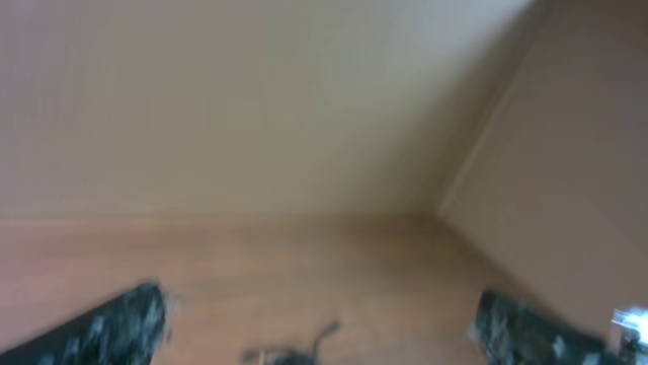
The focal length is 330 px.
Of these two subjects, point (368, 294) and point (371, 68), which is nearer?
point (368, 294)

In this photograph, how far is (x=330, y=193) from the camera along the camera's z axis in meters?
0.87

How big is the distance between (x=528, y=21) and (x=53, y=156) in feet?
3.67

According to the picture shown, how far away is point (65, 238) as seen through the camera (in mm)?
540

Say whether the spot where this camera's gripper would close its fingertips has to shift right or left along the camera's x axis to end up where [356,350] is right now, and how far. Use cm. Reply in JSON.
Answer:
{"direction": "right", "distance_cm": 5.4}

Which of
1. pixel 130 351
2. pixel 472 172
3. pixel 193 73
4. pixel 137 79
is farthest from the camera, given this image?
pixel 472 172

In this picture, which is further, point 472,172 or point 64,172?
point 472,172

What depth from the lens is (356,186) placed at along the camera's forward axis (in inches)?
35.51

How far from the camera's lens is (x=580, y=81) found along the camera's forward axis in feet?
2.72

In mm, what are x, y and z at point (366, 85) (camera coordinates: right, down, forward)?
(93, -219, 737)

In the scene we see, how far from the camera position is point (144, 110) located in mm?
550

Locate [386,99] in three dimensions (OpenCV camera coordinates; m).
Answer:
(0.147, -0.200, 0.786)

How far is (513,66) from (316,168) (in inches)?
26.05

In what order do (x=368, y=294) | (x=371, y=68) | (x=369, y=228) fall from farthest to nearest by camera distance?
(x=369, y=228) → (x=371, y=68) → (x=368, y=294)

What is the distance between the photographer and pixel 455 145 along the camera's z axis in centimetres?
101.2

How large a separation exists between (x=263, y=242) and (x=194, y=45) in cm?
39.9

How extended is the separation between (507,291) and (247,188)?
71.5cm

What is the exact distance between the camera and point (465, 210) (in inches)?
42.38

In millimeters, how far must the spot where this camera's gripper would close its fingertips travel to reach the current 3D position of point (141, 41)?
549

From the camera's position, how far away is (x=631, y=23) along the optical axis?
752mm

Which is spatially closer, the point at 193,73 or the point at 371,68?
the point at 193,73

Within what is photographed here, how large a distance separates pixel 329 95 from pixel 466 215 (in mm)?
651

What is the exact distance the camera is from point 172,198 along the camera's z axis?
2.165 feet

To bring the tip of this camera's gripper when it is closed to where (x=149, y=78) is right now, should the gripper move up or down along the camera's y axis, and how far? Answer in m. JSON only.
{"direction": "up", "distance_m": 0.204}

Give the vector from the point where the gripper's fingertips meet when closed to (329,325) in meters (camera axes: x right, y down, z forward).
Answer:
(0.009, 0.210, 0.467)

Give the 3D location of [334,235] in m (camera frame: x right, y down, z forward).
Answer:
(0.025, 0.129, 0.816)

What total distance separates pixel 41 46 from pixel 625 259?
117.2 cm
